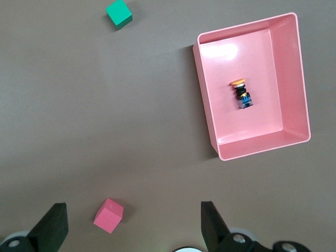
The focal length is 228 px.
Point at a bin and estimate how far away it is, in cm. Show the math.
Location: (207, 98)
Opposite edges: (242, 24), (268, 150)
Apparent span = sqrt((268 - 242)**2 + (150 - 24)**2) = 129 px
True span ~ 32.8 cm
Distance = focal length * true span / apparent span = 228 * 32.8 / 129 = 58.0 cm
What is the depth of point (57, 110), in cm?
65.2
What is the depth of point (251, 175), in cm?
70.0
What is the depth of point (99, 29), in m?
0.62
